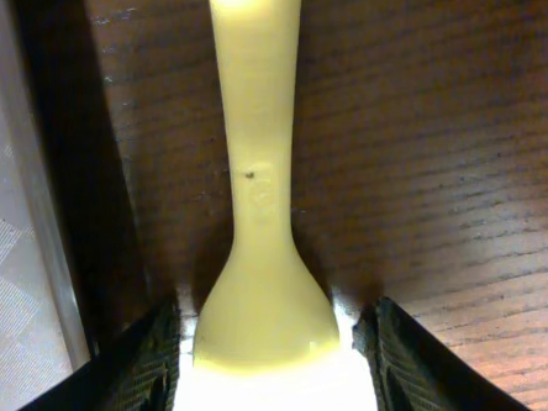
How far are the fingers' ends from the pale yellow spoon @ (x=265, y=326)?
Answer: About 1.0 cm.
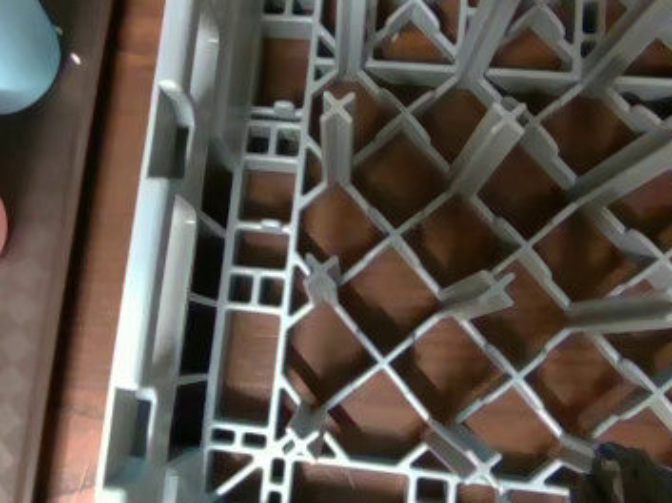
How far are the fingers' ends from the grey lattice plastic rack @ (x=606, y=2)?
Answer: About 27.9 cm.
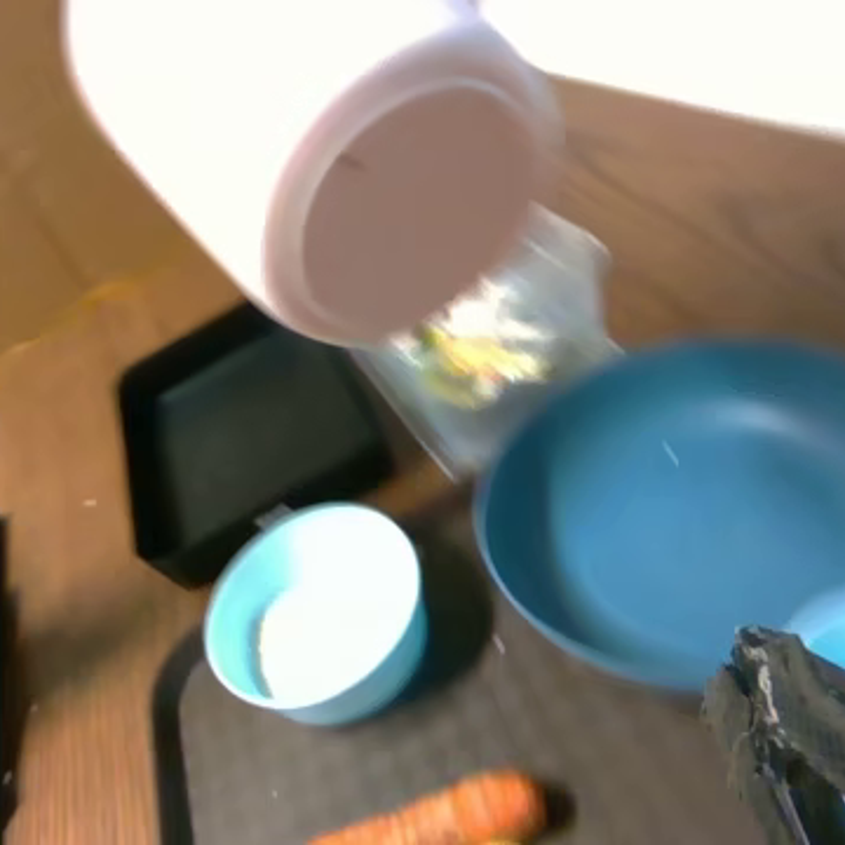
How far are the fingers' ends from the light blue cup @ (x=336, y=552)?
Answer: About 34.8 cm.
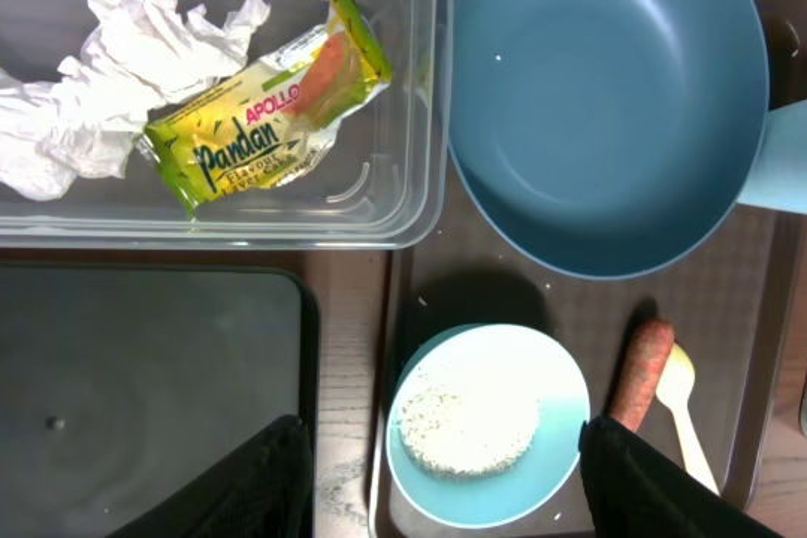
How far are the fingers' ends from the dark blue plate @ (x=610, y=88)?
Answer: About 28.2 cm.
